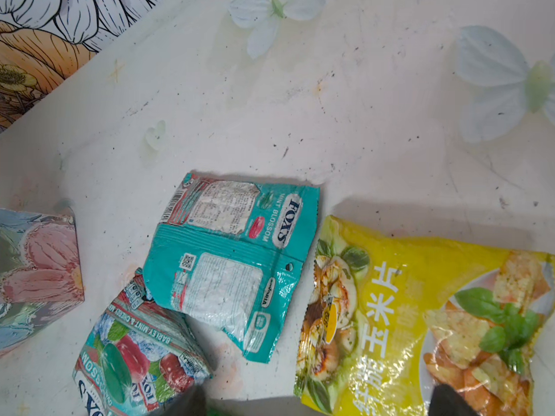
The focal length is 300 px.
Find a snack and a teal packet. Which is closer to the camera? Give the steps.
Snack: pixel (426, 312), depth ~ 17.0 cm
Teal packet: pixel (233, 238), depth ~ 23.7 cm
Comparison: 17.0 < 23.7
Answer: snack
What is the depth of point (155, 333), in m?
0.266
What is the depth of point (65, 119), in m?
0.439
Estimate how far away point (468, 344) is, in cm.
16.1
